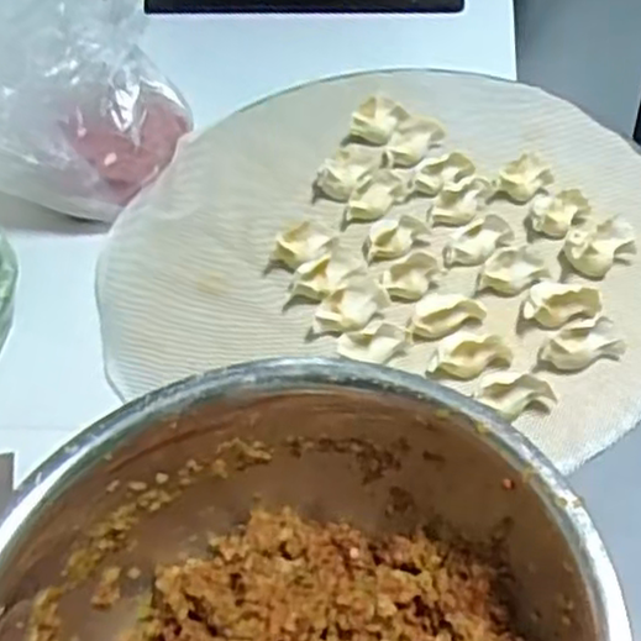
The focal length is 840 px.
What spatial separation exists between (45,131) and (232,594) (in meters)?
0.406

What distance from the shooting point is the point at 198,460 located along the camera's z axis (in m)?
0.468

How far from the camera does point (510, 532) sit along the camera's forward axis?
42.0 centimetres

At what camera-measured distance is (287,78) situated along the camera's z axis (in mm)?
1044

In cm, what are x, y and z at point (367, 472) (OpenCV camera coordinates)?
(2.9, 8.8, 48.1)

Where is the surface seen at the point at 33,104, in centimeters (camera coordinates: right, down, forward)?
(-22.1, -16.9, 69.9)

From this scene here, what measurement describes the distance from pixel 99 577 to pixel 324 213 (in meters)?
0.362

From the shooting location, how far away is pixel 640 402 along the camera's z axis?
0.548m

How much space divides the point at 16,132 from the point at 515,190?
396mm

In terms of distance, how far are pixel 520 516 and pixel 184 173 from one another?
0.472m

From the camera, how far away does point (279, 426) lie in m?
0.467

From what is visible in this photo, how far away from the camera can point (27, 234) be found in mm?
748

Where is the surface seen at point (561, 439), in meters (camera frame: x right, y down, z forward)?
(0.162, 0.080, 0.542)

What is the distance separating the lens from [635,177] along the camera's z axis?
692 millimetres

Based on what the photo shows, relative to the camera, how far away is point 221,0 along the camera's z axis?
104.8 centimetres

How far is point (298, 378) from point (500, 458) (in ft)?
0.377

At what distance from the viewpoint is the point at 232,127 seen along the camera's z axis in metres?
0.798

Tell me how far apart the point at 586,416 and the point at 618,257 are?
0.478 ft
